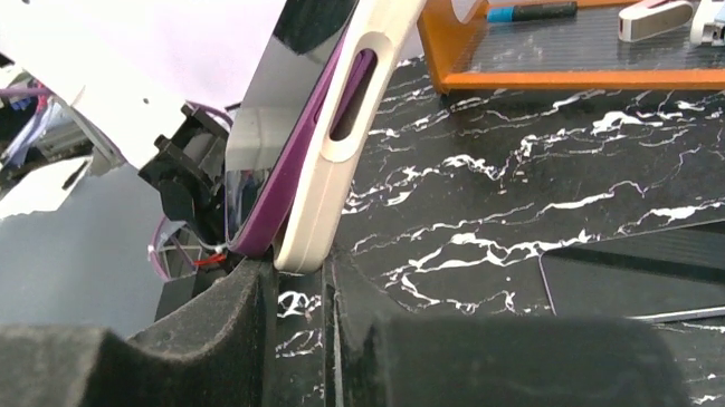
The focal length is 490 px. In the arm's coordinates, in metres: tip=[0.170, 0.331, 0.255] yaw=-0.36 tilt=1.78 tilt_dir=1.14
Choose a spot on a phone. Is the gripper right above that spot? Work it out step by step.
Phone: pixel (709, 269)
Where the gripper would land: (299, 245)
Gap right in the picture: about 0.204 m
Gap up in the picture: about 0.110 m, after correcting for the viewing angle (in raw pixels, the point is below the landing spot)
Picture right, in the arm's axes = (cos(yaw), sin(yaw)) = (cos(-0.36), sin(-0.36)) = (0.936, -0.352)
Picture up, in the arm's axes = (-sin(yaw), cos(yaw)) = (0.352, 0.936)
Move = gap right * picture right + gap up * picture up = 0.204 * (0.936, -0.352) + 0.110 * (0.352, 0.936) = (0.230, 0.031) m
Target = tip + move = (0.170, 0.331) + (0.230, 0.031) = (0.400, 0.362) m
Length of the move = sqrt(0.230^2 + 0.031^2) = 0.232 m
Lined up (within 0.02 m)? 0.232 >= 0.02, so no
